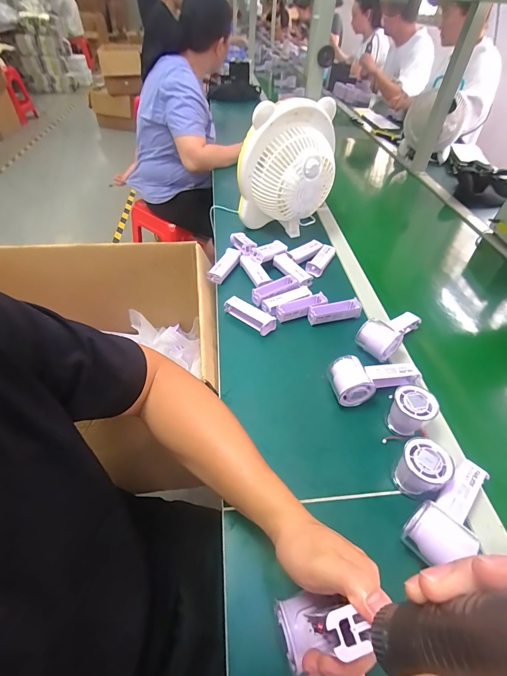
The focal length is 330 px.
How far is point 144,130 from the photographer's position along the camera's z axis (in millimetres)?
1257

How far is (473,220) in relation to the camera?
39.89 inches

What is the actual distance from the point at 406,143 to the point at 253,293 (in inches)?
47.79

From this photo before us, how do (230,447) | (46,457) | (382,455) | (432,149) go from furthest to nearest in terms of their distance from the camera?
(432,149), (382,455), (230,447), (46,457)

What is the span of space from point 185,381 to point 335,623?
26.4cm

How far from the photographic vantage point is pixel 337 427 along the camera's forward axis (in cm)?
49.1

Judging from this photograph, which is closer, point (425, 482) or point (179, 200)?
point (425, 482)

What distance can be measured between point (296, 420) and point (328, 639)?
260mm

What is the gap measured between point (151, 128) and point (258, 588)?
1.42m

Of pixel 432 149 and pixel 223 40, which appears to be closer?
pixel 223 40

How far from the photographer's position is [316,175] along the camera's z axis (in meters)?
0.74

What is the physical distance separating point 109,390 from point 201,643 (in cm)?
33.3

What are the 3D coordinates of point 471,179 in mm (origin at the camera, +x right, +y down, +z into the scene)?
(694, -503, 1046)

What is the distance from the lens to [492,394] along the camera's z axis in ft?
3.35

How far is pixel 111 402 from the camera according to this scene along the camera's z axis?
1.174 feet

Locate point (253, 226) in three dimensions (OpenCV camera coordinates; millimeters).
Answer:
(-1, -295, 868)

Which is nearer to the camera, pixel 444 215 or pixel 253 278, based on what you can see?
pixel 253 278

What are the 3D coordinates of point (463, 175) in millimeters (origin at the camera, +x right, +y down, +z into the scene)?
(682, -526, 1068)

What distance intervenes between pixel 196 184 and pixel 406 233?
0.88 meters

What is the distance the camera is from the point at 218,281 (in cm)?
71.7

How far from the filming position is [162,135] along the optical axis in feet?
4.02

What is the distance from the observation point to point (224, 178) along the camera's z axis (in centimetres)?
113.0

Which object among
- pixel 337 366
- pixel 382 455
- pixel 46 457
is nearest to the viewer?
pixel 46 457
